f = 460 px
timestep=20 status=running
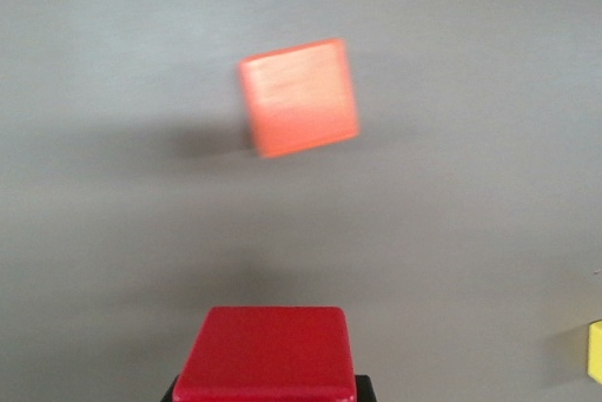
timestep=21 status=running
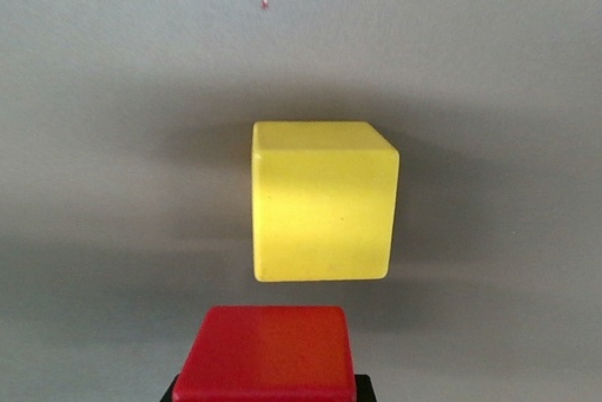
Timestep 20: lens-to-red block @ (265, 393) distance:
12.3 centimeters
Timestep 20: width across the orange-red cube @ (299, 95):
5.7 centimeters
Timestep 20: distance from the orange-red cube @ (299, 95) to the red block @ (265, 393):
15.5 centimeters
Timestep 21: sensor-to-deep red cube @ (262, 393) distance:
12.3 centimeters
